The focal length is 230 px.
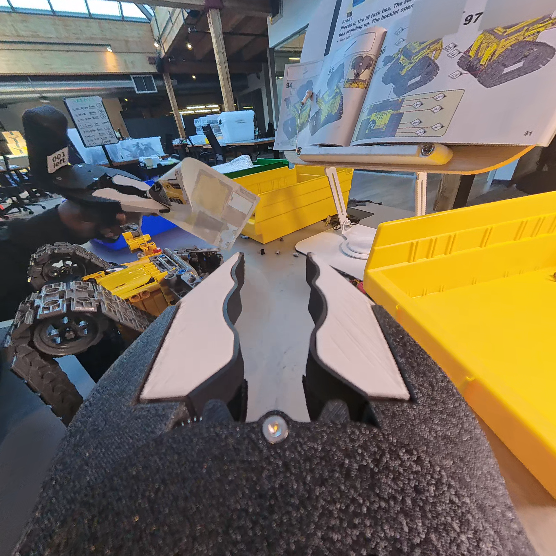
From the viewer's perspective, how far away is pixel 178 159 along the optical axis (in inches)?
102.80

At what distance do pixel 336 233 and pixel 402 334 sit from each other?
1.388 ft

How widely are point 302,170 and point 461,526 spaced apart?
2.391 feet

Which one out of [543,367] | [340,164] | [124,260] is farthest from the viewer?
[124,260]

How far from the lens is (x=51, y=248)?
0.207 m

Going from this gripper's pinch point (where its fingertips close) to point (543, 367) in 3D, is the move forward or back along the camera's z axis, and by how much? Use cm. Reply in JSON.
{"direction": "forward", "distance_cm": 4.5}

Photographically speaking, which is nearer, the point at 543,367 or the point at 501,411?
the point at 501,411

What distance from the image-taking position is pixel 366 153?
0.273 metres

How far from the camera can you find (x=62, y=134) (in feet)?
1.020

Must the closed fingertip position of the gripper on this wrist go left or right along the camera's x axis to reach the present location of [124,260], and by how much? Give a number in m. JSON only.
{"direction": "left", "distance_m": 0.324}

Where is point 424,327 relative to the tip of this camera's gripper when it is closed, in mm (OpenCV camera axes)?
(117, 54, 33)

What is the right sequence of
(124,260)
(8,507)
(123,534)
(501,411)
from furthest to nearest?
(124,260)
(8,507)
(501,411)
(123,534)

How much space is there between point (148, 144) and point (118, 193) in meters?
2.817

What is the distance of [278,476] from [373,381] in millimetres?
35

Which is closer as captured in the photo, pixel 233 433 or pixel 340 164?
pixel 233 433

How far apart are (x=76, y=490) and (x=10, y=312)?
0.502 meters

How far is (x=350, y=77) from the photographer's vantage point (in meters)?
0.291

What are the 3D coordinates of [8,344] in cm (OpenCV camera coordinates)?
(-13.7, 3.4, 11.9)

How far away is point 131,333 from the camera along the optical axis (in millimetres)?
174

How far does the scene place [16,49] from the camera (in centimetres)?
475.3

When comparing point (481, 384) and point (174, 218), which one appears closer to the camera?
point (481, 384)

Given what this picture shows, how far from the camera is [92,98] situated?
5.602ft

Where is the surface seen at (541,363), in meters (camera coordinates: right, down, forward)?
(0.227, 0.074, 0.201)

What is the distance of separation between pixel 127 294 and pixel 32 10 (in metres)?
8.479

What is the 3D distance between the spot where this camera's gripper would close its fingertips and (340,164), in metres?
0.245

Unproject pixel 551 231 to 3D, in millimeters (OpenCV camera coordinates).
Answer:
(332, -56, 283)

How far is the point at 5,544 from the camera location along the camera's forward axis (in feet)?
0.471
